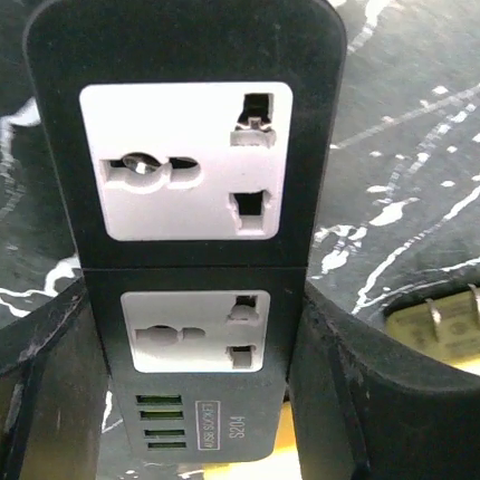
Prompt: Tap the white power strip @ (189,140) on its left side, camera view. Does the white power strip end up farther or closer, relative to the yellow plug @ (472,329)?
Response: closer

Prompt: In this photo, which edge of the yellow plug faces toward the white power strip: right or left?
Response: left

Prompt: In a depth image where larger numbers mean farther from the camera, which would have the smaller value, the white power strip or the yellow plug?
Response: the white power strip

